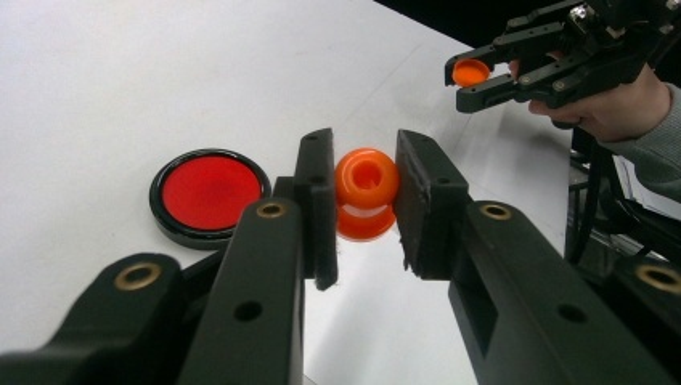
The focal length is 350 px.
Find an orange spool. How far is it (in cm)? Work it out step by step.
Position in the image: (367, 175)
Opposite edges: (366, 148), (366, 239)
Span in pixels = 239 - 148 = 91 px
Actual span ≈ 2.9 cm
Distance from the camera = focal length · actual span / span in pixels = 350 · 2.9 / 91 = 11.2 cm
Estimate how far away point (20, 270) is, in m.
0.166
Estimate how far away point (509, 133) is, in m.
0.349
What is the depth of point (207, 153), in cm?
22.2
